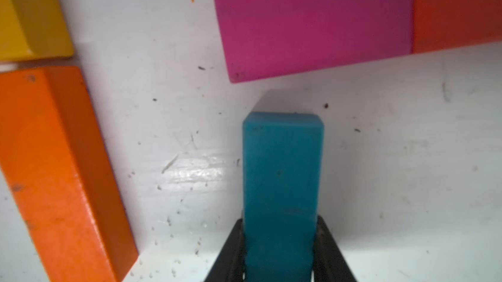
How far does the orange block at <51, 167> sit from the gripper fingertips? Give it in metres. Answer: 0.090 m
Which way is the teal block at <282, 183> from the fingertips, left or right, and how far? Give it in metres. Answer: 0.003 m right
